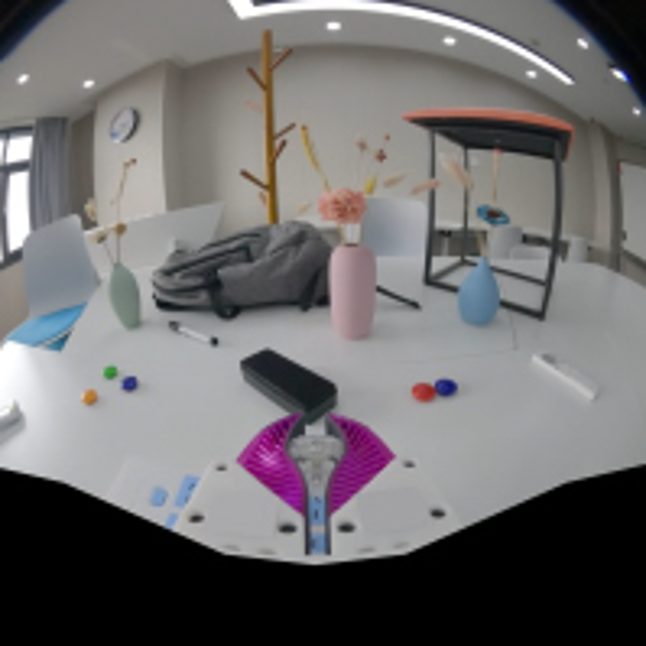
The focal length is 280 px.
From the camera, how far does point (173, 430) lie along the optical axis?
288 millimetres

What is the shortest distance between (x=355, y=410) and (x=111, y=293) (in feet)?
1.763

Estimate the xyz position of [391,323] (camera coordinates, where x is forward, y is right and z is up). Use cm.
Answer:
(54.4, 13.3, -0.1)

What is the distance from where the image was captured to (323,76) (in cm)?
188.1

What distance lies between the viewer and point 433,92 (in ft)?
6.247

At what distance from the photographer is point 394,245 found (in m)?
1.445

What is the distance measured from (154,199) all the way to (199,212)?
3.919ft

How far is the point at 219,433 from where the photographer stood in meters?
0.293

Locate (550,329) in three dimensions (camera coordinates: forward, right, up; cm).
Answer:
(47.5, 50.4, -2.3)

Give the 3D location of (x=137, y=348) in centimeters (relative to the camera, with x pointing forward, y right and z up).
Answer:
(45.9, -35.3, -5.5)

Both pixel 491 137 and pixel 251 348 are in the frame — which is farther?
pixel 491 137

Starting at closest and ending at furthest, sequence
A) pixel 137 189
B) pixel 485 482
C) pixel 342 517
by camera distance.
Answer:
1. pixel 342 517
2. pixel 485 482
3. pixel 137 189

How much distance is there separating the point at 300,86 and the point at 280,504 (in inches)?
114.79

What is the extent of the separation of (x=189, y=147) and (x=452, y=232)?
9.078 ft

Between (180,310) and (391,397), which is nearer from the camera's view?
(391,397)

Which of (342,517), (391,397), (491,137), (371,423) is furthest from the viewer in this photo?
(491,137)

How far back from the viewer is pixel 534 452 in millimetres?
221

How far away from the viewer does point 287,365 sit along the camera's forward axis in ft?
1.199

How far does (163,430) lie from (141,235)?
4.771 feet

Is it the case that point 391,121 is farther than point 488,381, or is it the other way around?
point 391,121

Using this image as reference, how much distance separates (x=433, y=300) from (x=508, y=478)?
49.6cm

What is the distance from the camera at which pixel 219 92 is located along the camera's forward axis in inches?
75.35

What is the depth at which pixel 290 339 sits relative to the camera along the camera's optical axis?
499 mm
